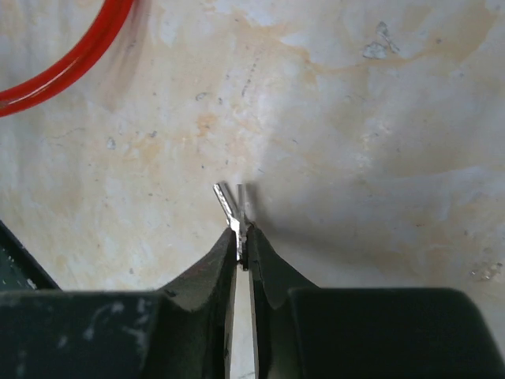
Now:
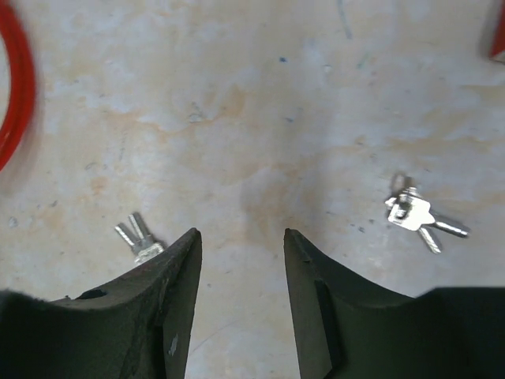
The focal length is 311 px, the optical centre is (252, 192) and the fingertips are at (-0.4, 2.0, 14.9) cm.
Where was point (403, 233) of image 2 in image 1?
out of view
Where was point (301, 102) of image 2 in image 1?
out of view
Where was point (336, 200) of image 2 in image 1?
out of view
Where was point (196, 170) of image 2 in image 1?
[350, 137]
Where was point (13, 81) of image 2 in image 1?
out of view
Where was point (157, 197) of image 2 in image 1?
[278, 162]
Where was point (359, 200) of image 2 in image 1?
out of view
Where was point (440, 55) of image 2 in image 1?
out of view
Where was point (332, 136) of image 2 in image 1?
out of view
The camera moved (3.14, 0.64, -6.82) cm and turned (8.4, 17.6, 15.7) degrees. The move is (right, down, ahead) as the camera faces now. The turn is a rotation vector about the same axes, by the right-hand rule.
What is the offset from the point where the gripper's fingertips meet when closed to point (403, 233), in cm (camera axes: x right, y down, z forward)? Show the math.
In image 1: out of view, so can't triangulate
Depth: about 17.8 cm
Right of the camera: about 8.8 cm
Down from the camera: about 2.4 cm
From the fingertips = (right, down, depth) - fingertips = (8.8, 2.4, 17.8) - (-0.4, 2.0, 14.9) = (9.2, 0.4, 2.9) cm
Would the fingertips close on that exact spot? no
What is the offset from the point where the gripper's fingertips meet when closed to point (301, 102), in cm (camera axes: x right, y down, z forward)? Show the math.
In image 1: out of view, so can't triangulate
Depth: about 18.0 cm
Right of the camera = (x - centre x) * depth / focal length = (301 - 252) * 18.0 / 311 = 2.8 cm
Down from the camera = (y - centre y) * depth / focal length = (102 - 192) * 18.0 / 311 = -5.2 cm
From the fingertips = (right, down, depth) - fingertips = (2.8, -5.2, 18.0) - (-0.4, 2.0, 14.9) = (3.2, -7.2, 3.1) cm
Would the fingertips close on that exact spot? no
